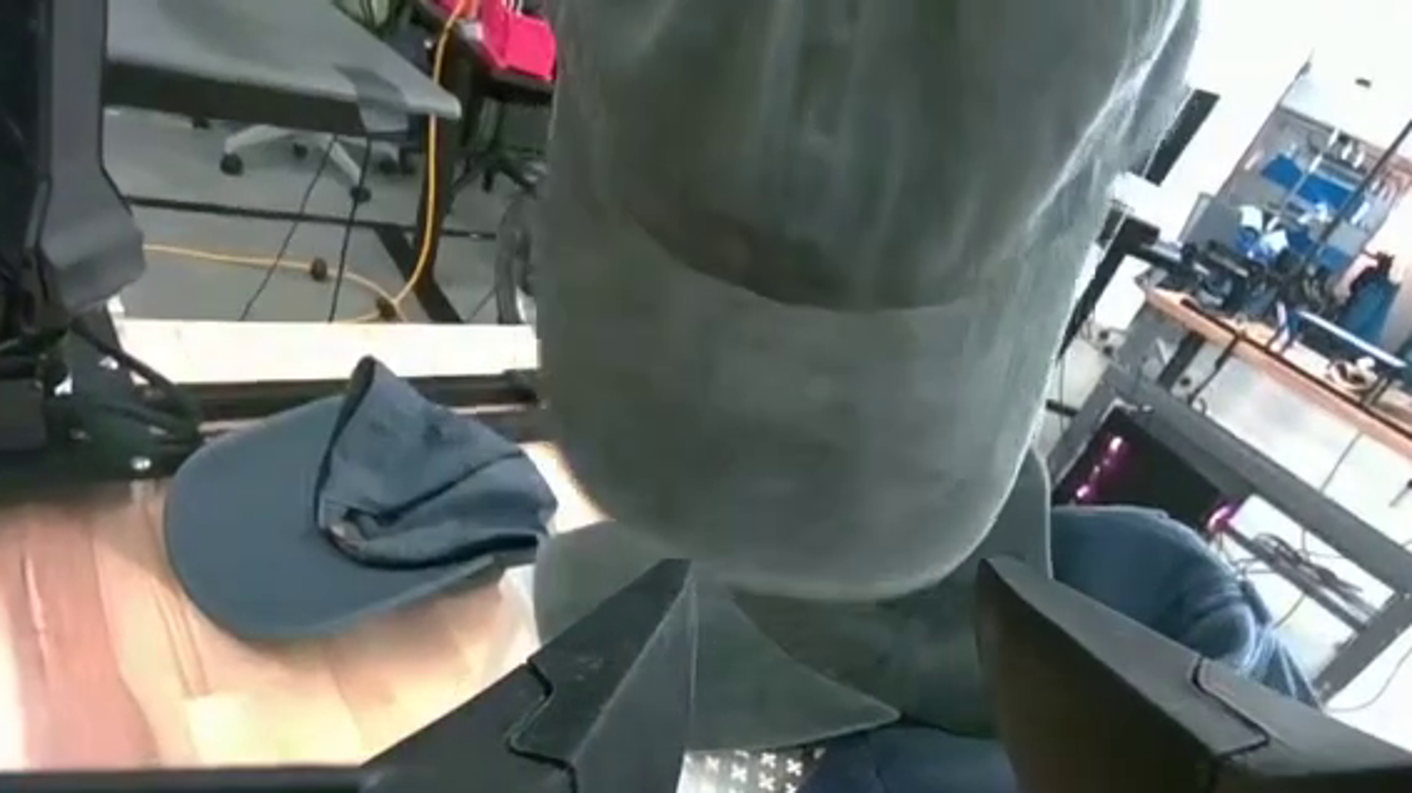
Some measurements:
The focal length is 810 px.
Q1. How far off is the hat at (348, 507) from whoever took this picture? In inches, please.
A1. 20.0

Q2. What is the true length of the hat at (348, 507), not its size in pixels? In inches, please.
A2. 8.6

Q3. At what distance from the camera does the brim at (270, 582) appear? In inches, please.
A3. 17.6

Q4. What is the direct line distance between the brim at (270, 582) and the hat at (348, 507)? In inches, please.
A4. 2.9

